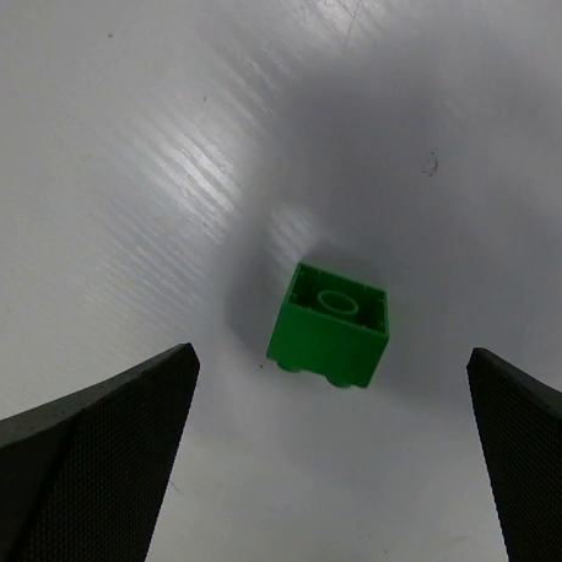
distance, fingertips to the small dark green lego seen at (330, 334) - 2 cm.
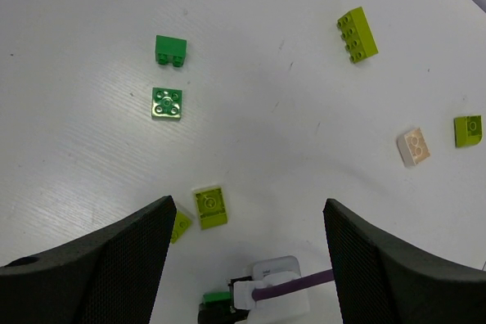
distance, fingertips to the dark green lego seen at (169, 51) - 25 cm.
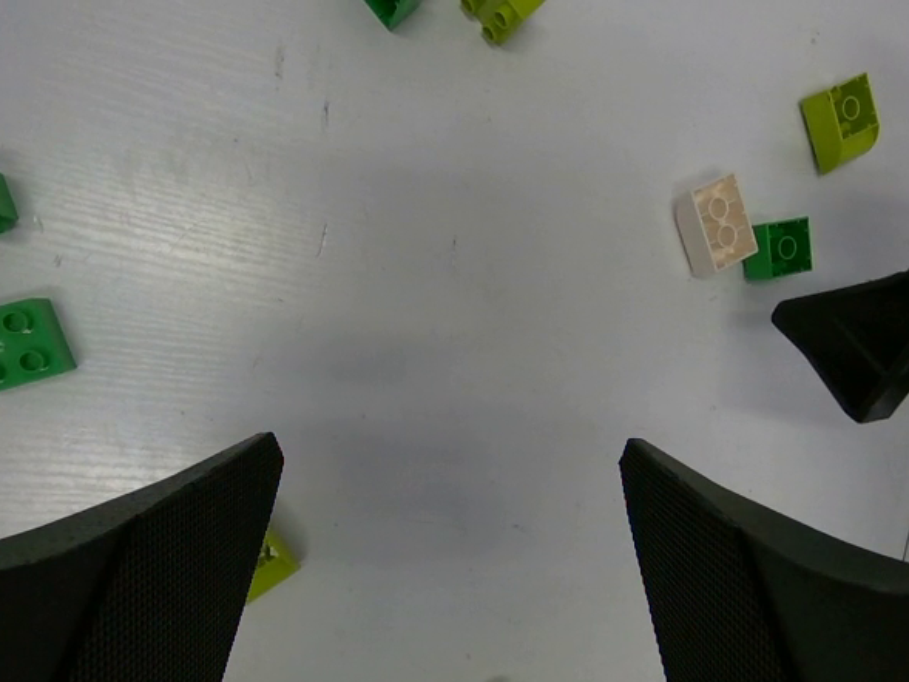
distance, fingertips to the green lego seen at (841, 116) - 34 cm.
